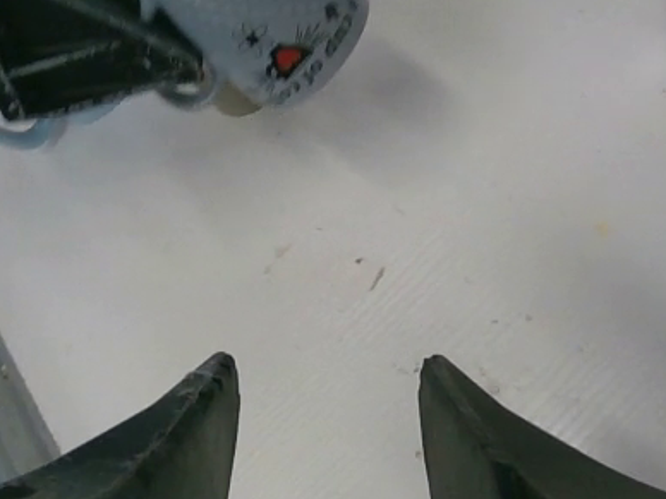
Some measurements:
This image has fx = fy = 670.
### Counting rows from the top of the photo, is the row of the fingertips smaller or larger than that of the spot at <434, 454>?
Smaller.

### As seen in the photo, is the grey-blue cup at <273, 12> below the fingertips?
No.

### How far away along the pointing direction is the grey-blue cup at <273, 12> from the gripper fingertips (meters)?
0.171 meters.

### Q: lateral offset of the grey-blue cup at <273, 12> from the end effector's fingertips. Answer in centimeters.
2.4 centimeters left.

